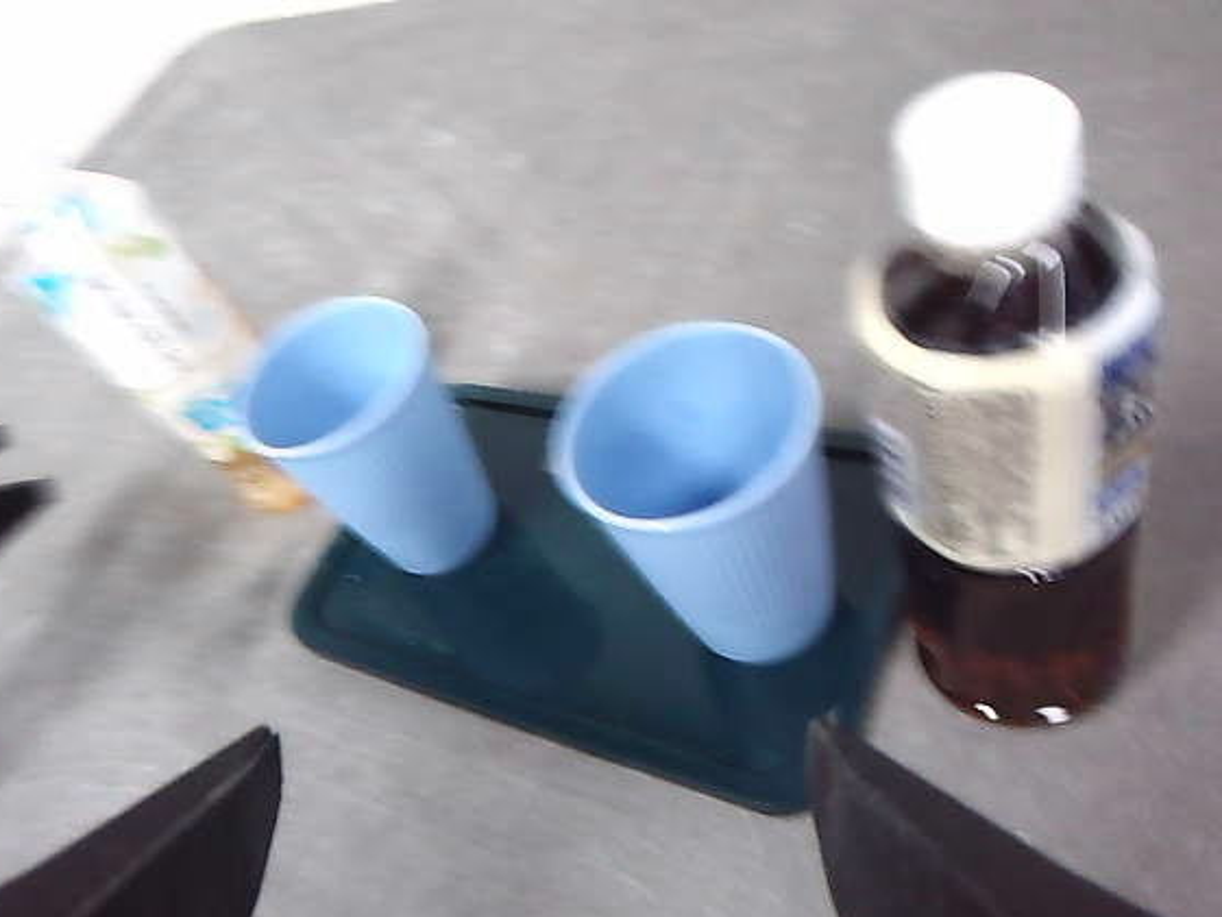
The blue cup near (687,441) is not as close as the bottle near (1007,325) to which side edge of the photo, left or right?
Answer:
right
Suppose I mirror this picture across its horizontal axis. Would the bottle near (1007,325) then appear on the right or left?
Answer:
right
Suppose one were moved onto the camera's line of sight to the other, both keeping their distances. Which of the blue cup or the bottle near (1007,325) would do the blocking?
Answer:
the bottle
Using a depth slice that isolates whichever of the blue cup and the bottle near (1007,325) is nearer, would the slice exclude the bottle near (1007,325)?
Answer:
no
